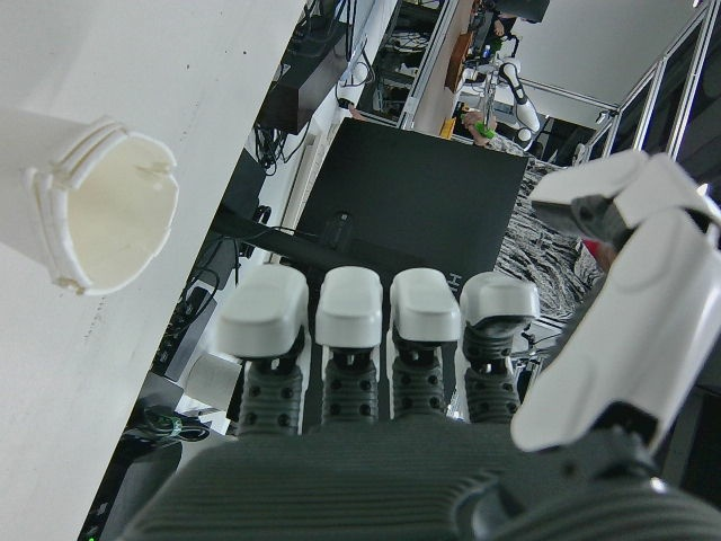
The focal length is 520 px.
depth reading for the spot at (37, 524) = 461 mm
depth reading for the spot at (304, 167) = 1068 mm
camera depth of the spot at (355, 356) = 153 mm
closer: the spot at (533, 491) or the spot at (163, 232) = the spot at (533, 491)
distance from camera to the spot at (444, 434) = 91 mm
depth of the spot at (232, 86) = 534 mm
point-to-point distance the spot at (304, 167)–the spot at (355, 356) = 954 mm
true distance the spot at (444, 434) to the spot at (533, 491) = 20 mm
